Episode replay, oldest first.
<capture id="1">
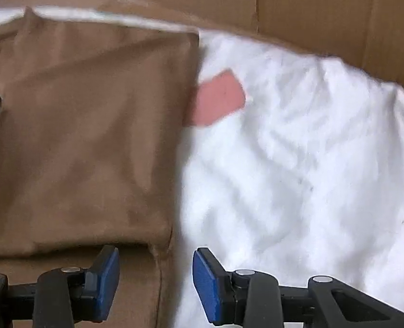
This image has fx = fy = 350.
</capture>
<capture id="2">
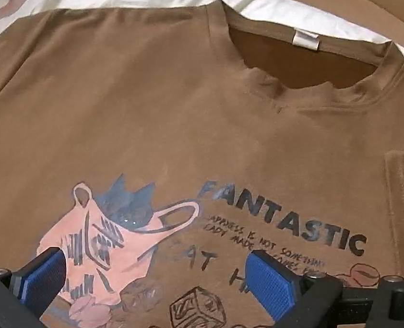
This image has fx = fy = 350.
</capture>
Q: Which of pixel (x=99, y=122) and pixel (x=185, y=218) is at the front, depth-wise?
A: Pixel (x=185, y=218).
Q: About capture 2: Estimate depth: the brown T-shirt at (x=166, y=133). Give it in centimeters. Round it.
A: 28 centimetres.
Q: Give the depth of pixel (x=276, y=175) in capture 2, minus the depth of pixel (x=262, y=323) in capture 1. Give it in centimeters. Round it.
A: 18 centimetres.
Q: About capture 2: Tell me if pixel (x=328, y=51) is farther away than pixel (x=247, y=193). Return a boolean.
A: True
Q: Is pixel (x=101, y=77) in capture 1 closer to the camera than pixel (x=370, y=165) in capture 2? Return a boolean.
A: False
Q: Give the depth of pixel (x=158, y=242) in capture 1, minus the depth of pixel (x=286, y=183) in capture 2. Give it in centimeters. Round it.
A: -4 centimetres.
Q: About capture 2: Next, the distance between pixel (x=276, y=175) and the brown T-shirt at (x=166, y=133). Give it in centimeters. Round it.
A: 9 centimetres.
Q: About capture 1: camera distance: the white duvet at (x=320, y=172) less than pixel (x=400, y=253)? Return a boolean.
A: False
